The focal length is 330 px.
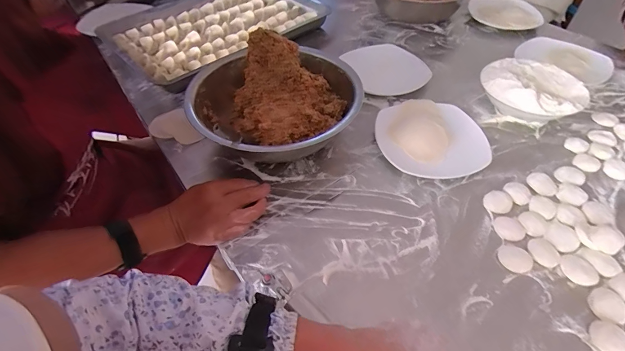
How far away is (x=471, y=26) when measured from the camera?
0.886 meters

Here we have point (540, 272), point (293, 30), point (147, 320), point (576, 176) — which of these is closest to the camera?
point (147, 320)

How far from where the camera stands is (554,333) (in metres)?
0.371

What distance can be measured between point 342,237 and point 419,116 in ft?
0.924

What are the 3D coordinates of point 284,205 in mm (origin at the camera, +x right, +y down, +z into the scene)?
(-42, 45, 492)

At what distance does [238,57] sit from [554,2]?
131.1 cm

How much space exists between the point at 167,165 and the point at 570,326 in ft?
2.099

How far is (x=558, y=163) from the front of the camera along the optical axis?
1.757ft

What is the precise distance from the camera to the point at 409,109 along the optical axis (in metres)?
0.602

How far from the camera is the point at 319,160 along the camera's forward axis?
55.2cm

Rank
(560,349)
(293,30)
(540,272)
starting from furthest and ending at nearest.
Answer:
1. (293,30)
2. (540,272)
3. (560,349)

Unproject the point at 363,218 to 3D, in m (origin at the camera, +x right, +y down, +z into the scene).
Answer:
(0.073, 0.062, 0.474)

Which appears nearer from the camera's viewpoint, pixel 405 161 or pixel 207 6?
pixel 405 161

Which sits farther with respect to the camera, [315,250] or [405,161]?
[405,161]

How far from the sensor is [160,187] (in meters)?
0.626

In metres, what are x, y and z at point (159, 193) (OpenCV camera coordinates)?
(-0.297, 0.034, 0.632)

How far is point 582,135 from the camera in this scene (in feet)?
1.899

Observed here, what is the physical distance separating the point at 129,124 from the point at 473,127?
35.47 inches

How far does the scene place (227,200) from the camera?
444 millimetres

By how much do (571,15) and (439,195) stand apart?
4.253 ft

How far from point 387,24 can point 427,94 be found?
1.073ft

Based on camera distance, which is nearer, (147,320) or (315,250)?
(147,320)

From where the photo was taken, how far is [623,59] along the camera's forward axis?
77.0cm
